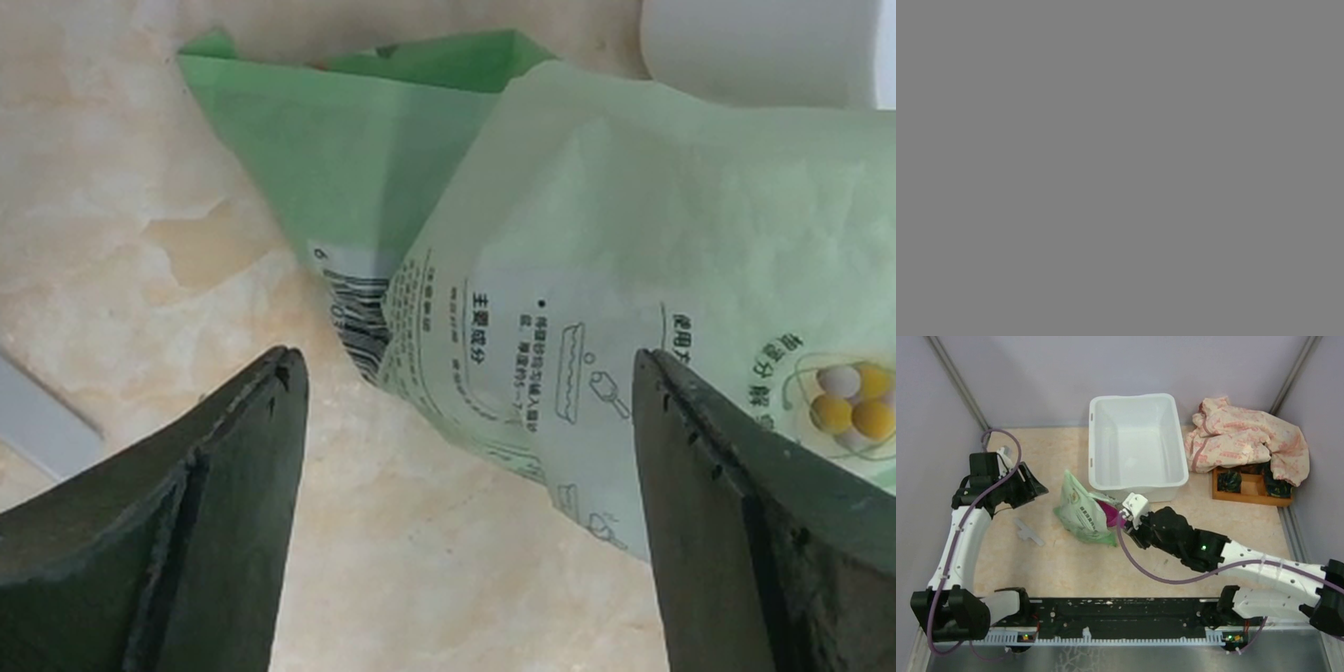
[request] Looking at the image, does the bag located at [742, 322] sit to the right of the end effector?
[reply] Yes.
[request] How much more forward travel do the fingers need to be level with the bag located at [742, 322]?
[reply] About 0.033 m, forward only.
